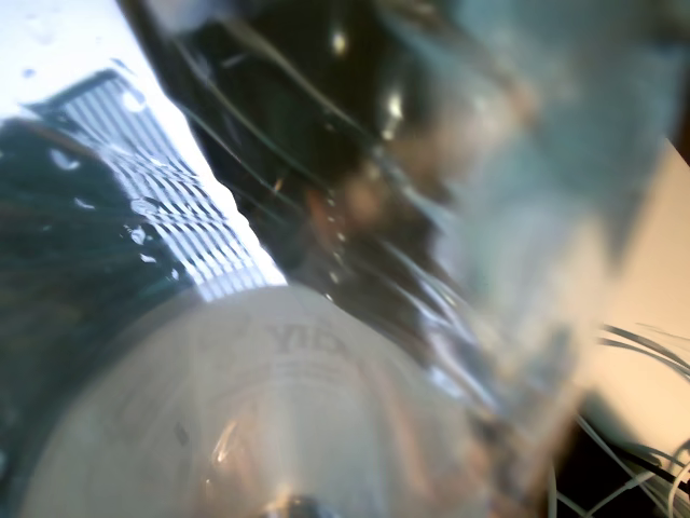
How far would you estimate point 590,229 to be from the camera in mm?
220

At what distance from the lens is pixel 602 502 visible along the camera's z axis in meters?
0.291

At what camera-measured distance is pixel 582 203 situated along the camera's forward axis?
216 mm

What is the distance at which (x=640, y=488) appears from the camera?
278 millimetres

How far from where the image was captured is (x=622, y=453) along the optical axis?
0.283 m
